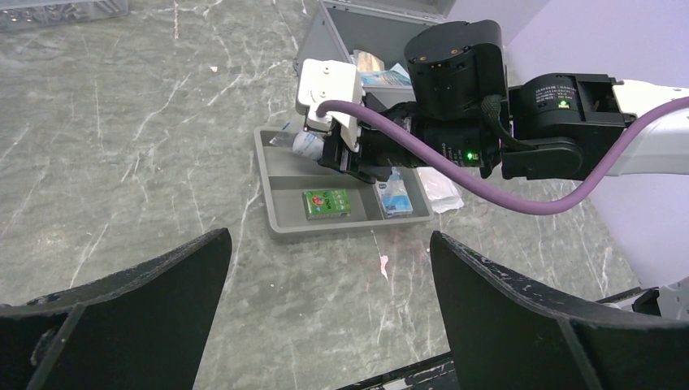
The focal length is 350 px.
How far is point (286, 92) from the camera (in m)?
0.531
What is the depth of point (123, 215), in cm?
35.2
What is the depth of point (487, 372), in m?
0.091
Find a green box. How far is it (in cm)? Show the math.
Location: (328, 203)
Edge pixels: (305, 205), (350, 201)
Size in pixels = √((350 − 305)² + (205 − 201)²) = 45 px
True size ≈ 5.9 cm
Depth = focal length × true size ÷ size in pixels = 350 × 5.9 ÷ 45 = 45.9 cm
